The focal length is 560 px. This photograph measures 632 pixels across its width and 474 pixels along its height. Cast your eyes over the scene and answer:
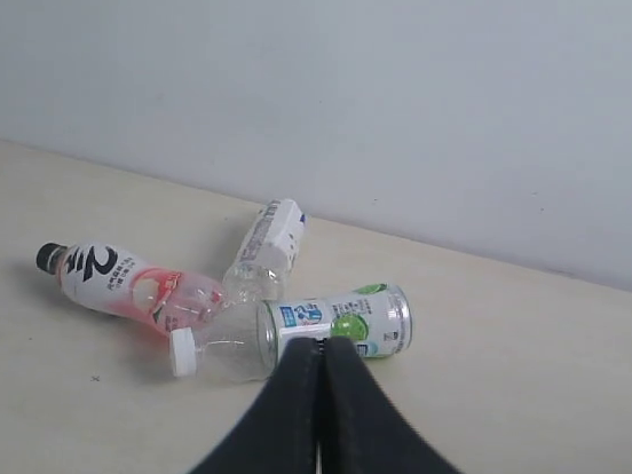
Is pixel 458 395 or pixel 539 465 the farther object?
pixel 458 395

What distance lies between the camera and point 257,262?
22.59 inches

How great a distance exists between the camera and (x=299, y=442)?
0.079m

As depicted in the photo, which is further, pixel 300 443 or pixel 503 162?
pixel 503 162

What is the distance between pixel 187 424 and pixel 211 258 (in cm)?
24.9

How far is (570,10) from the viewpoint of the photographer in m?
0.590

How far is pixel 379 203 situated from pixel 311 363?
0.682m

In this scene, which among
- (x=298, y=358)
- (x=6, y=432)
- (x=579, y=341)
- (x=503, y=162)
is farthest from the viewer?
(x=503, y=162)

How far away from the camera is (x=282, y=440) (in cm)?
7.9

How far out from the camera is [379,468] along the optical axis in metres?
0.072

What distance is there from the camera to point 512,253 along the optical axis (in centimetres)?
75.9

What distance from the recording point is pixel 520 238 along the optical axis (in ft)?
2.440

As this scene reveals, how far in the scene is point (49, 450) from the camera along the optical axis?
0.439 metres

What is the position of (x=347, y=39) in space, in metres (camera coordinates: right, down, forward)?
(0.038, -0.237, 0.674)

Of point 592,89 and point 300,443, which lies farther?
point 592,89

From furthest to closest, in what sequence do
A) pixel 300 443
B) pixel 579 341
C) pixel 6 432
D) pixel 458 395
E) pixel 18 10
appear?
pixel 18 10 > pixel 579 341 > pixel 458 395 > pixel 6 432 > pixel 300 443

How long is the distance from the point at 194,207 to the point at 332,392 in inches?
28.12

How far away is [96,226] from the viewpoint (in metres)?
0.718

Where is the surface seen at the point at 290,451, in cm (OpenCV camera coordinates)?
(-0.3, 2.9, 7.6)

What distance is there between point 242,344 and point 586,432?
12.45 inches

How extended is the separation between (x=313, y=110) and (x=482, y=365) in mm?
378

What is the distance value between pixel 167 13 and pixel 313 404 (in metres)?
0.730

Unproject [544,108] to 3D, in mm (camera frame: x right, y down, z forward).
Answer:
(263, -149, 651)
